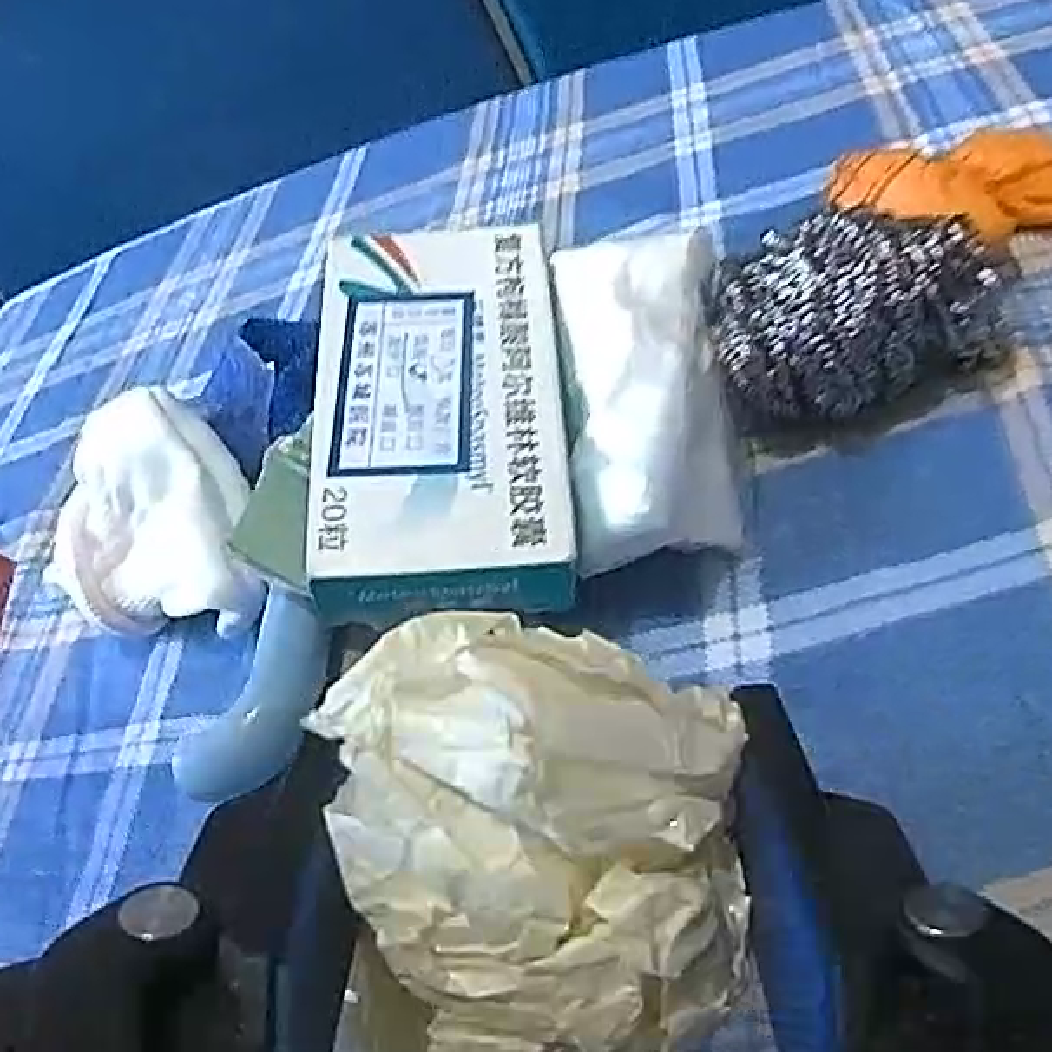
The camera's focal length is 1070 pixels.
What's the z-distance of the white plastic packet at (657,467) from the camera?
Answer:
It's 0.198 m away.
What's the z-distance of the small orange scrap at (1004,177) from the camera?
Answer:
It's 0.245 m away.
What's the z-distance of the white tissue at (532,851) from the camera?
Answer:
It's 0.094 m away.
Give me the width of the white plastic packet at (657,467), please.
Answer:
Maybe 0.030 m.
